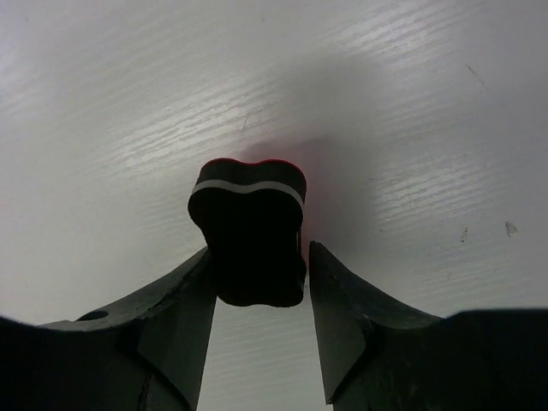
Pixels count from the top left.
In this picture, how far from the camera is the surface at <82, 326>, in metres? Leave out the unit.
0.064
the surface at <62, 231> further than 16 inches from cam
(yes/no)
No.
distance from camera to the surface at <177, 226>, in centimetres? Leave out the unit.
16.6
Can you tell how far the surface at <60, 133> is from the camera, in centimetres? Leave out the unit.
16.1
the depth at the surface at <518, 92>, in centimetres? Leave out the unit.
12.3
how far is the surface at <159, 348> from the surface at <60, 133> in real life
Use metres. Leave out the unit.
0.133
